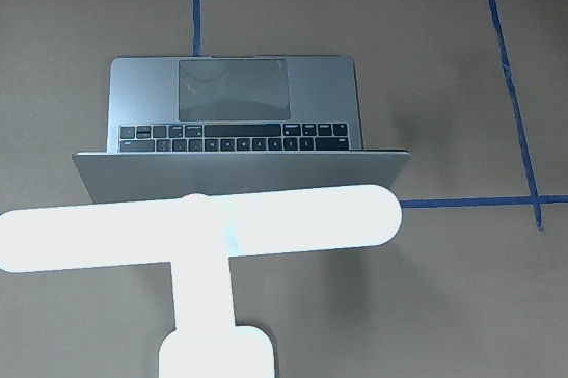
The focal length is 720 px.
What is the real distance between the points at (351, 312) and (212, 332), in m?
0.38
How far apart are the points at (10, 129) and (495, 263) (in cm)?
59.4
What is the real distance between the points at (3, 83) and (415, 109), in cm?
51.7
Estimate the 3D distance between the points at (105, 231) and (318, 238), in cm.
14.1
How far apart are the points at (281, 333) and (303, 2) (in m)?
0.43
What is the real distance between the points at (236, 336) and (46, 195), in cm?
45.9
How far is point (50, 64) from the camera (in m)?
0.91
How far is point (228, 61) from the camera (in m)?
0.91
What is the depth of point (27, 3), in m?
0.94
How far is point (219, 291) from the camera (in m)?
0.45
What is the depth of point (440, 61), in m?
0.93
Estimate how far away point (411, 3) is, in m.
0.97
